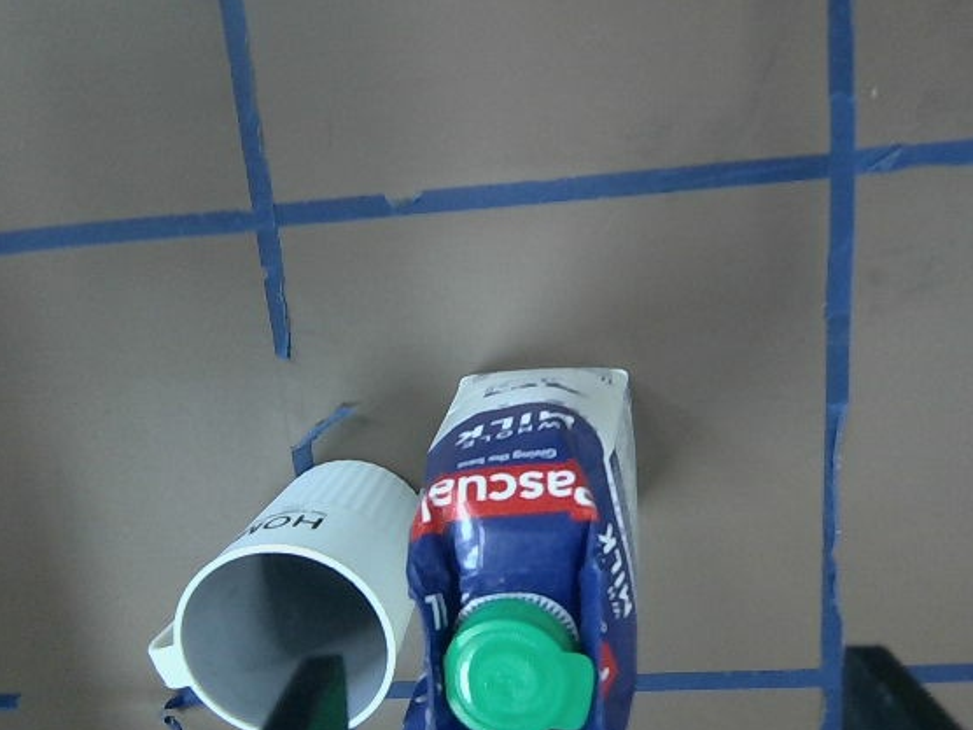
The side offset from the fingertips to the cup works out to 11.8 centimeters to the left.
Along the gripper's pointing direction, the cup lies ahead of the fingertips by 22.4 centimeters.
